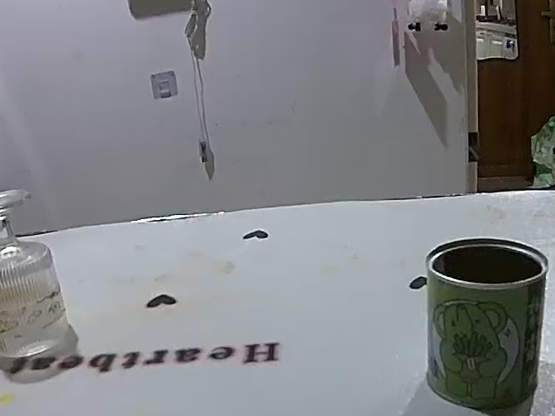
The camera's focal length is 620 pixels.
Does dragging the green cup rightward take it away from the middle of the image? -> yes
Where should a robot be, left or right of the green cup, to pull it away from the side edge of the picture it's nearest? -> left
